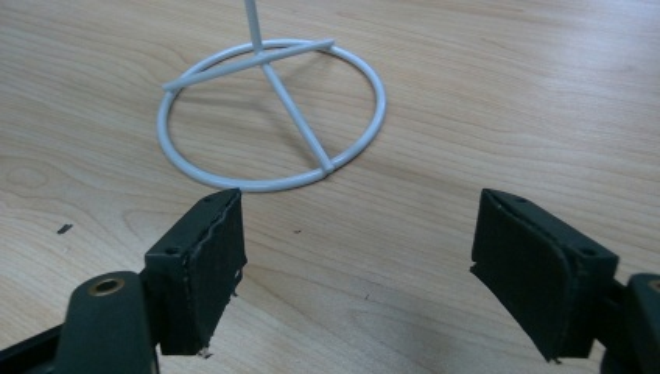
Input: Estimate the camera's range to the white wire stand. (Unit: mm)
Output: 189 mm
